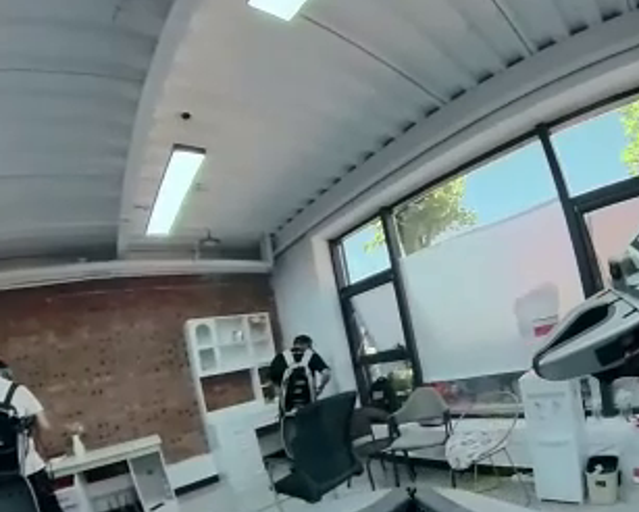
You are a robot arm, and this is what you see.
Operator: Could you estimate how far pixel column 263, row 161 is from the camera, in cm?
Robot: ~330.9 cm
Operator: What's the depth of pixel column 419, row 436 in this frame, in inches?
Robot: ~99.2 in
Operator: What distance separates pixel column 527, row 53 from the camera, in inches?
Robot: ~81.6 in
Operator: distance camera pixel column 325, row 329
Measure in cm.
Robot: ~421.1 cm
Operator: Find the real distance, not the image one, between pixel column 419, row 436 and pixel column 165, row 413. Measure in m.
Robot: ~3.330 m
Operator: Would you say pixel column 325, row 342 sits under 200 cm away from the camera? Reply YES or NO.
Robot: NO
